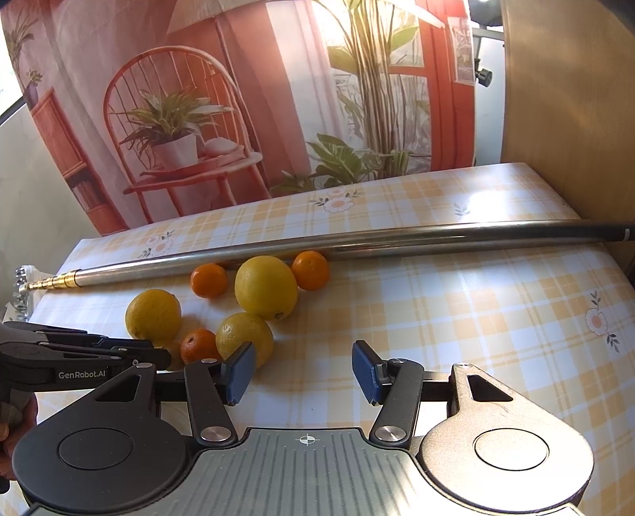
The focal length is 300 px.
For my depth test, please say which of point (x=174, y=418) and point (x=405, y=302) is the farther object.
point (x=405, y=302)

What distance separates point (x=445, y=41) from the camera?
about 38.2 cm

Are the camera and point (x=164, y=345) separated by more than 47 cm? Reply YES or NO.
NO

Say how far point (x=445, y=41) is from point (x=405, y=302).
about 52.6 cm

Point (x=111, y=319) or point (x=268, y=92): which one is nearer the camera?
point (x=111, y=319)

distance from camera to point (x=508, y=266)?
about 24.1 cm

